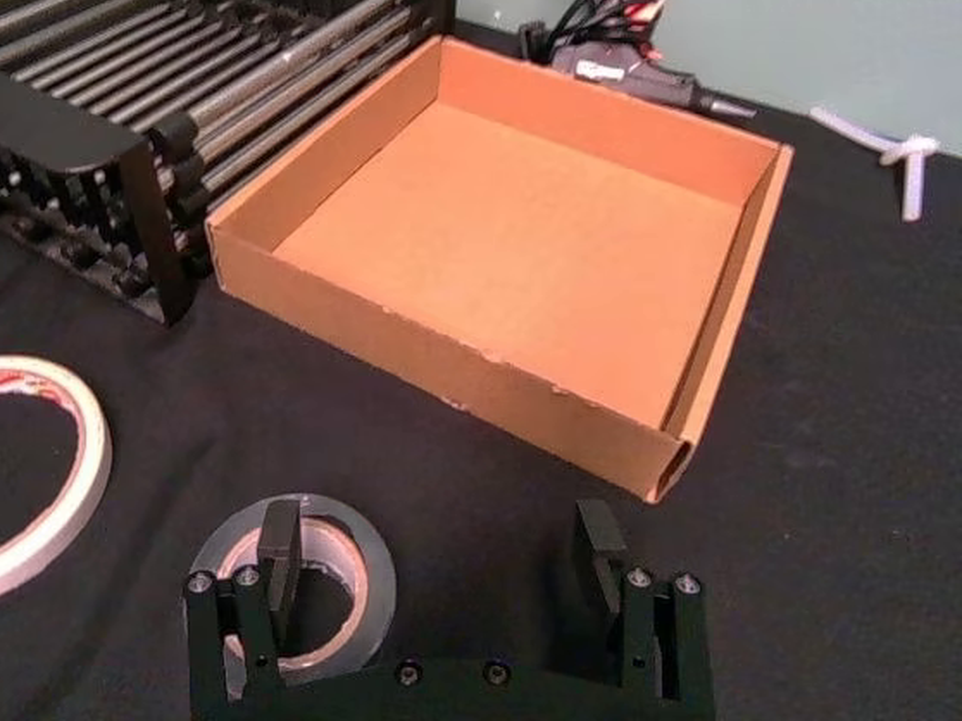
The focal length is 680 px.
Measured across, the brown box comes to 20 cm.
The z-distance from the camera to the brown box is 33 cm.
